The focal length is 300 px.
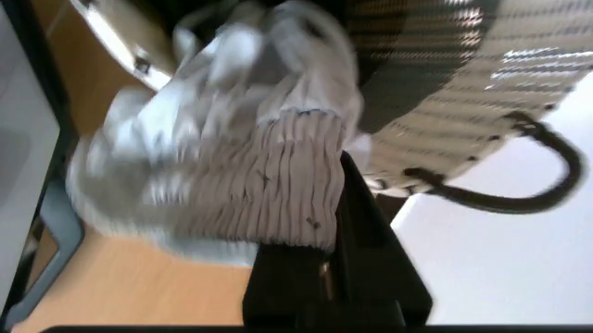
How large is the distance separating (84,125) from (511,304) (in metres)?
0.88

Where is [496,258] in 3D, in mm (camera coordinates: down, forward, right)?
(196, 663, 440)

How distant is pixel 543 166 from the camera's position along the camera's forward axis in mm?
650

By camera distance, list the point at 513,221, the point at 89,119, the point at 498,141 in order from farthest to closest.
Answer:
the point at 513,221
the point at 89,119
the point at 498,141

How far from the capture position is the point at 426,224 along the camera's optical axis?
797 millimetres

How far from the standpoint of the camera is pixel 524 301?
1.958ft

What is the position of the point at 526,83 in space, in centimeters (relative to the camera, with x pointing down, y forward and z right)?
(-10.6, 36.7, 28.2)

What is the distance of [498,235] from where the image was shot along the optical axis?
677mm

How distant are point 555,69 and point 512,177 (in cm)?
40.6

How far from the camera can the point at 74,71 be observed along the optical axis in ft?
1.61

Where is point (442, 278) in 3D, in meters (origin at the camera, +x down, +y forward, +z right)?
(0.259, 0.714, 0.346)

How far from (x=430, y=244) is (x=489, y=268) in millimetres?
136

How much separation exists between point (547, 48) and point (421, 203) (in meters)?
0.52

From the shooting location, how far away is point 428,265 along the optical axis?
0.75m

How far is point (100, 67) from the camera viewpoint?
0.51 m

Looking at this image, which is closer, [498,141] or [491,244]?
[498,141]

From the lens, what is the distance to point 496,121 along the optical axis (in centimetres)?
34.7

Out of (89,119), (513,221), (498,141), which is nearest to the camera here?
(498,141)

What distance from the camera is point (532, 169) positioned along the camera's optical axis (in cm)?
66.2

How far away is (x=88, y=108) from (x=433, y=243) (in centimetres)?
80.0

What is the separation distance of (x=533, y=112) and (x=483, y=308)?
0.50 meters

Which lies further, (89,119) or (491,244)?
(491,244)
